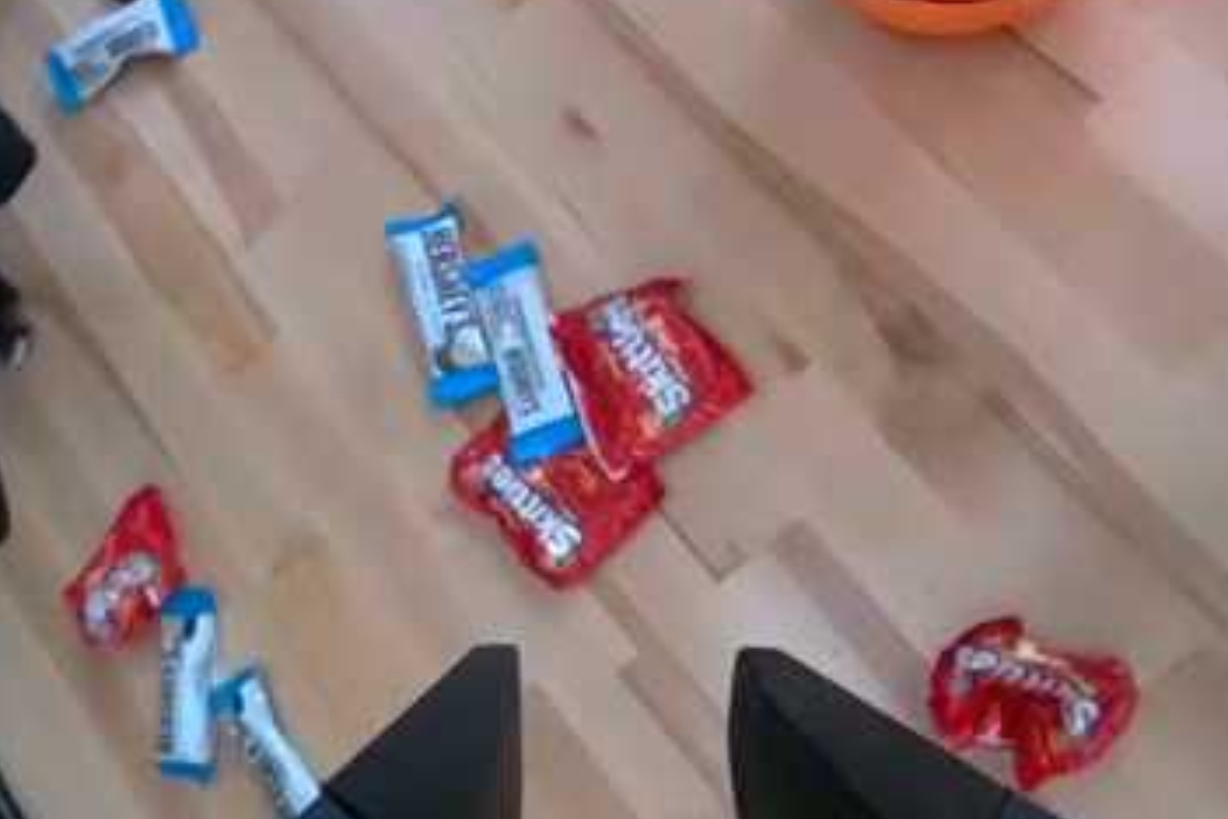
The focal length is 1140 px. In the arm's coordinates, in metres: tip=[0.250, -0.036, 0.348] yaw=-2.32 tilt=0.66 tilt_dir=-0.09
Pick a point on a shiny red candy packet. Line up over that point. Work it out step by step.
Shiny red candy packet: at (1023, 698)
Going straight down, the gripper lands at: (973, 688)
Error right in the picture ≈ 0.017 m
Error up in the picture ≈ -0.003 m
Picture right, in the arm's axes = (cos(yaw), sin(yaw)) = (cos(-2.32), sin(-2.32)) = (-0.681, -0.732)
Picture up, in the arm's axes = (-sin(yaw), cos(yaw)) = (0.732, -0.681)
Move = error right · picture right + error up · picture up = 0.017 · (-0.681, -0.732) + (-0.003) · (0.732, -0.681) = (-0.014, -0.010) m
New position = tip + move = (0.250, -0.036) + (-0.014, -0.010) = (0.236, -0.046) m
Distance to move = √((-0.014)² + (-0.010)²) = 0.017 m
Lined up already (within 0.02 m)? 0.017 < 0.02, so yes
